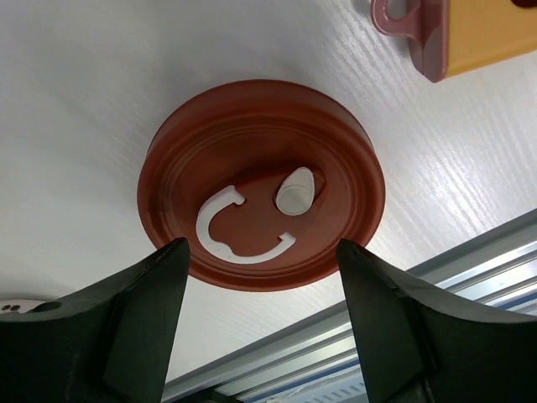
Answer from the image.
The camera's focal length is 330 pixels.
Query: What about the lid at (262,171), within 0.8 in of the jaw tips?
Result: no
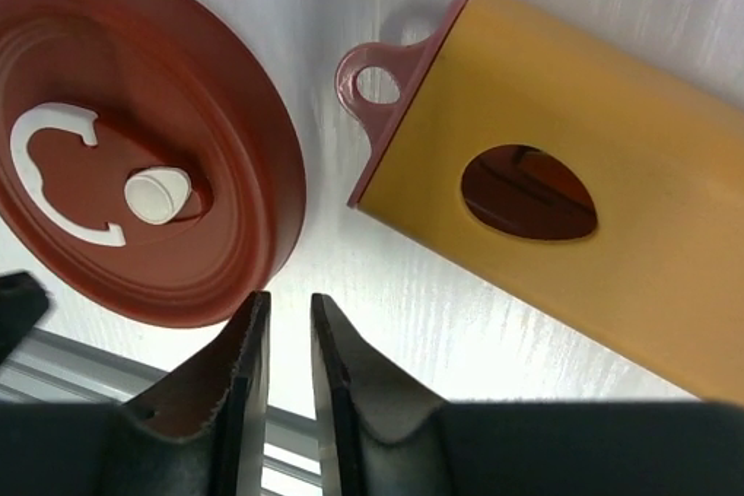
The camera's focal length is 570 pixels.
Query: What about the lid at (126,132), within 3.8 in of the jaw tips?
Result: yes
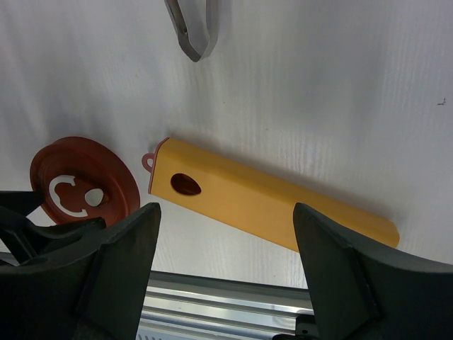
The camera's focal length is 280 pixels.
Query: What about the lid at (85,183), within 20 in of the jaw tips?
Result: yes
